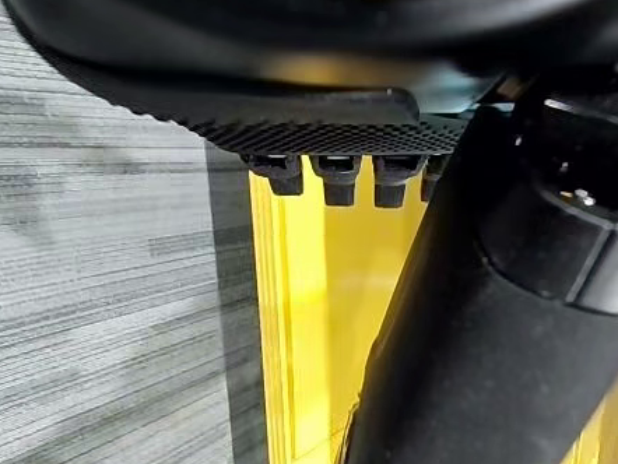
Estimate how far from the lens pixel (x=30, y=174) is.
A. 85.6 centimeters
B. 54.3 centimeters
B. 54.3 centimeters
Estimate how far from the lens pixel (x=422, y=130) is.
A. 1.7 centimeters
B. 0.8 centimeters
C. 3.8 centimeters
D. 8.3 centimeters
D. 8.3 centimeters
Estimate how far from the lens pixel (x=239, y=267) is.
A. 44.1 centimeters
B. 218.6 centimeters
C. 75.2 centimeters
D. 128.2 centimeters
C. 75.2 centimeters
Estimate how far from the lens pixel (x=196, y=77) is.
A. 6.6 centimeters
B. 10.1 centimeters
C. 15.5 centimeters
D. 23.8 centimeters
A. 6.6 centimeters
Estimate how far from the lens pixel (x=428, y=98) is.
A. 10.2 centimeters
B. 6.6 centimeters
B. 6.6 centimeters
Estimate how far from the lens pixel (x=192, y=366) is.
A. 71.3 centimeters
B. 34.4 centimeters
A. 71.3 centimeters
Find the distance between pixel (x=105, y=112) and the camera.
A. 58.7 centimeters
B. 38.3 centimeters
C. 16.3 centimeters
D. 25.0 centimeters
A. 58.7 centimeters
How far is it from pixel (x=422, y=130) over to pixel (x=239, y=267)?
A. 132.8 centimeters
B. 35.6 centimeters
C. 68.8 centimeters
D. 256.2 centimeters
C. 68.8 centimeters
